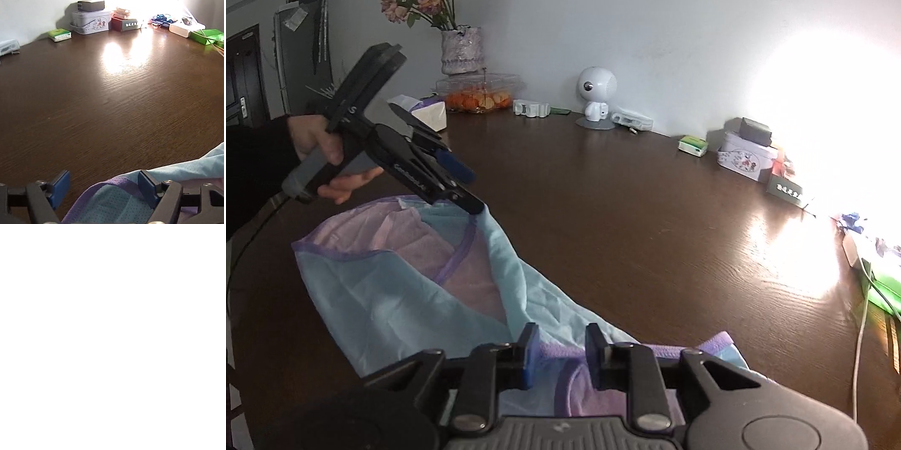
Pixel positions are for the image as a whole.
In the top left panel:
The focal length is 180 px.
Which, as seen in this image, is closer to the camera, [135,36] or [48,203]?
[48,203]

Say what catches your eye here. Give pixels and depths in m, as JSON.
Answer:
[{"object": "table", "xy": [105, 110], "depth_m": 0.251}]

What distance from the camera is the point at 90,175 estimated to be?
180 mm

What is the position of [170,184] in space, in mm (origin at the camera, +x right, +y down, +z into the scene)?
(35, 42, 96)

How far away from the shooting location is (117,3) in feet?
1.797

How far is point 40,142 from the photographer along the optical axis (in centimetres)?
20.9

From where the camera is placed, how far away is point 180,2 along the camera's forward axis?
0.680 m

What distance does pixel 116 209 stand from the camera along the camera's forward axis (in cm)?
14.8

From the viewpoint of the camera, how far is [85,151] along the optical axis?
202 mm

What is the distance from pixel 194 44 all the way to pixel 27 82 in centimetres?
44.9

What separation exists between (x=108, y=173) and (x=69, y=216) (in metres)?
0.062

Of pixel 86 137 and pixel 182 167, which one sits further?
pixel 86 137

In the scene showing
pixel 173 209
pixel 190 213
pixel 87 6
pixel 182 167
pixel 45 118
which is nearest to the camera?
pixel 173 209

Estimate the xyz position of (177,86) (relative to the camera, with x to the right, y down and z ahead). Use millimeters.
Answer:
(113, -46, 300)

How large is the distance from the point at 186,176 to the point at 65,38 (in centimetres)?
44.0

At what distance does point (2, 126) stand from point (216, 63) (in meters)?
0.470

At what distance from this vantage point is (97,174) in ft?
0.594

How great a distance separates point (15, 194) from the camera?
77mm
